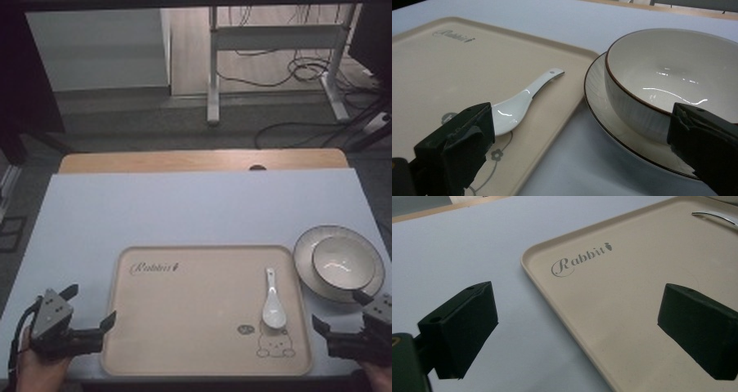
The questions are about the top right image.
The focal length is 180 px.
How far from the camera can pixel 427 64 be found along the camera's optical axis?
10.76 inches

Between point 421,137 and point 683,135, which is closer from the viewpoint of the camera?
point 683,135

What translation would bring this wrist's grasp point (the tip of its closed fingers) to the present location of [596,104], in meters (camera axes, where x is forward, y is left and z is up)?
(0.055, -0.021, 0.000)

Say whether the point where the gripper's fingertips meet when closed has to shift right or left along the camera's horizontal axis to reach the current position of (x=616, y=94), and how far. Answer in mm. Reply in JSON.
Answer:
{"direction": "right", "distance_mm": 28}

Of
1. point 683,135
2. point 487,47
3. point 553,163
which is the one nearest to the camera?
point 683,135

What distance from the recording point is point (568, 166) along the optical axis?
0.519 ft

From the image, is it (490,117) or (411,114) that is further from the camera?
(411,114)

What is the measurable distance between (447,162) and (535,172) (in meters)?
0.109

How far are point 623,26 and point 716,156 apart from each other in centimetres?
33.1

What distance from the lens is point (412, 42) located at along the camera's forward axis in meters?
0.329

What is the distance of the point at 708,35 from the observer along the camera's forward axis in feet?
0.518

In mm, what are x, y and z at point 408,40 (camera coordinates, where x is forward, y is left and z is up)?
(333, 295, 108)

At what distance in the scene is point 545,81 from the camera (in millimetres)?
224

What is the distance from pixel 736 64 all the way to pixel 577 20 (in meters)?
0.288

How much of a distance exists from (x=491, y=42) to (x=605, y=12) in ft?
0.839

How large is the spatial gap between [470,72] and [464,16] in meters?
0.244

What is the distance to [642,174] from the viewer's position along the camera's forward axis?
0.152 metres

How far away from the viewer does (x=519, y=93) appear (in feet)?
0.672

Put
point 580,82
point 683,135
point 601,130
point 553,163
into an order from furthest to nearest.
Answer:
point 580,82, point 601,130, point 553,163, point 683,135

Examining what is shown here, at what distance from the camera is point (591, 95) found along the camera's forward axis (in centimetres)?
17.6

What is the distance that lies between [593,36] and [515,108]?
211mm

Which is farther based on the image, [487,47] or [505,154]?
[487,47]

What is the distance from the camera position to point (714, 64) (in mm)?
157

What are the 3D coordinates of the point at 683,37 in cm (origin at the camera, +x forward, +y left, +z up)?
(16.5, -11.1, 5.6)

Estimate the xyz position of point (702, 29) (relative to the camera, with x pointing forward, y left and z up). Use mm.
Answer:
(328, -257, 128)

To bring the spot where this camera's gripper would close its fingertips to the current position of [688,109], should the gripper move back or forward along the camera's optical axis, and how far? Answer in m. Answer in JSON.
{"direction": "back", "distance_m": 0.035}

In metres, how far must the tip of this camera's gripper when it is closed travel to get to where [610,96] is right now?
0.041
